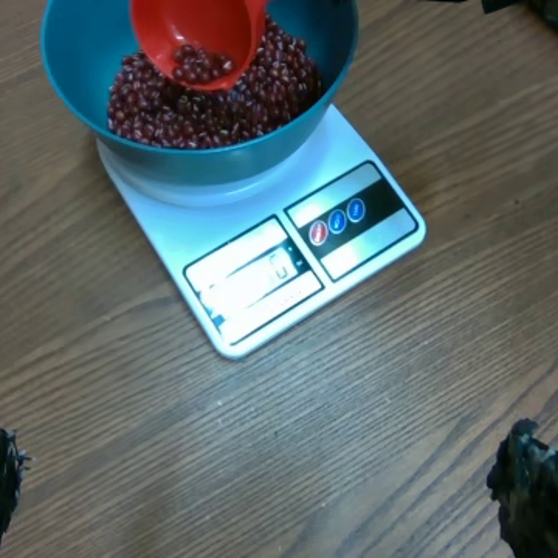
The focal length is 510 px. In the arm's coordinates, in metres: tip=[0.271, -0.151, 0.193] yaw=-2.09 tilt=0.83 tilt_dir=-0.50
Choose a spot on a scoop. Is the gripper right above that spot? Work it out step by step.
Scoop: at (219, 25)
Spot straight below the gripper: (268, 474)
Error right in the picture ≈ -0.025 m
Error up in the picture ≈ 0.214 m
Picture right, in the arm's axes = (cos(yaw), sin(yaw)) = (cos(-2.09), sin(-2.09)) = (-0.496, -0.868)
Picture up, in the arm's axes = (-sin(yaw), cos(yaw)) = (0.868, -0.496)
Move = error right × picture right + error up × picture up = -0.025 × (-0.496, -0.868) + 0.214 × (0.868, -0.496) = (0.198, -0.084) m
Goal = tip + move = (0.271, -0.151) + (0.198, -0.084) = (0.469, -0.235) m
Length of the move = √(0.198² + (-0.084)²) = 0.215 m
Lined up (within 0.02 m)? 0.215 ≥ 0.02, so no
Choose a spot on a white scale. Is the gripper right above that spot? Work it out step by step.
White scale: at (270, 241)
Spot straight below the gripper: (268, 474)
Error right in the picture ≈ 0.001 m
Error up in the picture ≈ 0.134 m
Picture right, in the arm's axes = (cos(yaw), sin(yaw)) = (cos(-2.09), sin(-2.09)) = (-0.496, -0.868)
Picture up, in the arm's axes = (-sin(yaw), cos(yaw)) = (0.868, -0.496)
Move = error right × picture right + error up × picture up = 0.001 × (-0.496, -0.868) + 0.134 × (0.868, -0.496) = (0.116, -0.067) m
Goal = tip + move = (0.271, -0.151) + (0.116, -0.067) = (0.387, -0.218) m
Length of the move = √(0.116² + (-0.067)²) = 0.134 m
Lined up (within 0.02 m)? 0.134 ≥ 0.02, so no
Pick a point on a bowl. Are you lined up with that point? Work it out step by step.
Bowl: at (87, 36)
Spot straight below the gripper: (268, 474)
Error right in the picture ≈ -0.106 m
Error up in the picture ≈ 0.236 m
Picture right, in the arm's axes = (cos(yaw), sin(yaw)) = (cos(-2.09), sin(-2.09)) = (-0.496, -0.868)
Picture up, in the arm's axes = (-sin(yaw), cos(yaw)) = (0.868, -0.496)
Move = error right × picture right + error up × picture up = -0.106 × (-0.496, -0.868) + 0.236 × (0.868, -0.496) = (0.257, -0.025) m
Goal = tip + move = (0.271, -0.151) + (0.257, -0.025) = (0.528, -0.176) m
Length of the move = √(0.257² + (-0.025)²) = 0.258 m
Lined up (within 0.02 m)? 0.258 ≥ 0.02, so no
